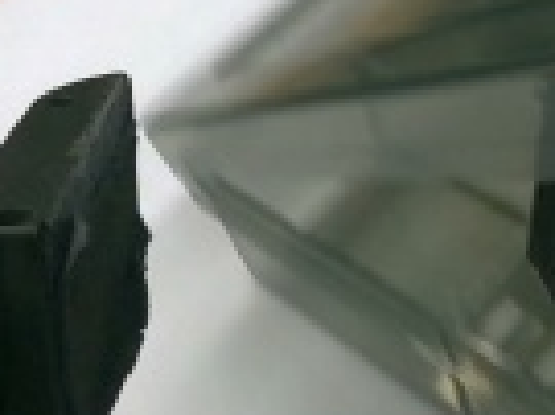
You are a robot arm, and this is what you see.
The extra depth of pixel <191, 39> over pixel <470, 265> is 7.5 centimetres.
Measured from the camera, pixel <244, 408> is 18.4 centimetres away.
Pixel <154, 269> lies at roughly 21.3 centimetres from the camera.
Between pixel <224, 6> and pixel <166, 363>, the one that lies farther from the camera is pixel <224, 6>.
The photo places pixel <141, 404> at a depth of 19.0 centimetres.
